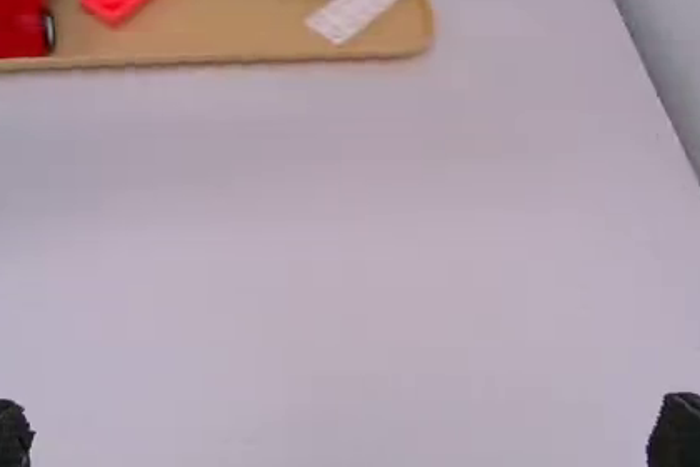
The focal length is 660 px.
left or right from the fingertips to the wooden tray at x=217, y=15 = left
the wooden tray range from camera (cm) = 47.7
